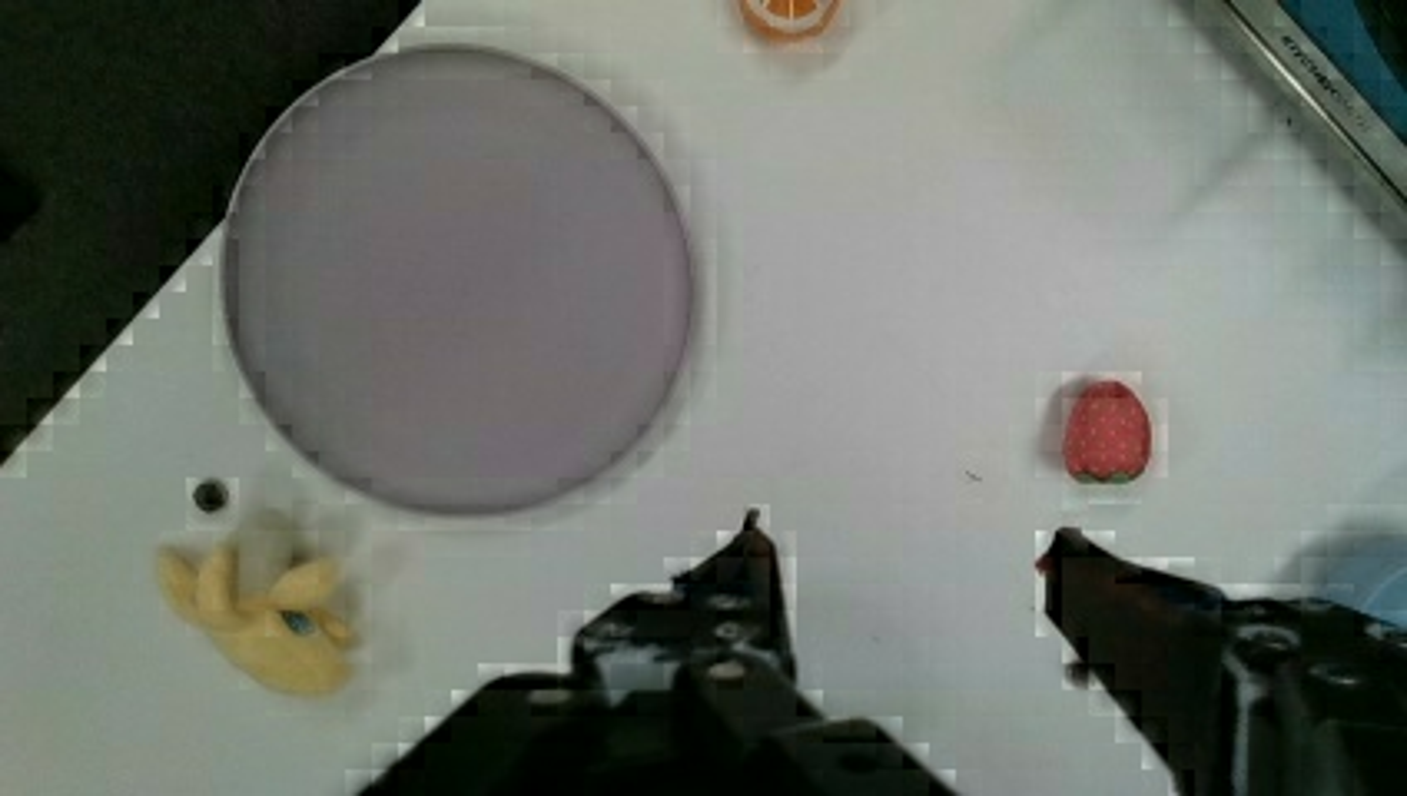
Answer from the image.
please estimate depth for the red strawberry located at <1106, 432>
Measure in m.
Somewhere near 0.539 m.

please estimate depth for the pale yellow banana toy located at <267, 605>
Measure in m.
Somewhere near 0.527 m.

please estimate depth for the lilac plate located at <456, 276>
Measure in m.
Somewhere near 0.525 m.

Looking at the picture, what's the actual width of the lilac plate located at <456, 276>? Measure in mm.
About 236 mm, judging by the image.

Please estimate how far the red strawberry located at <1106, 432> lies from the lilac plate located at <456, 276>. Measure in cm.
I get 34.8 cm.

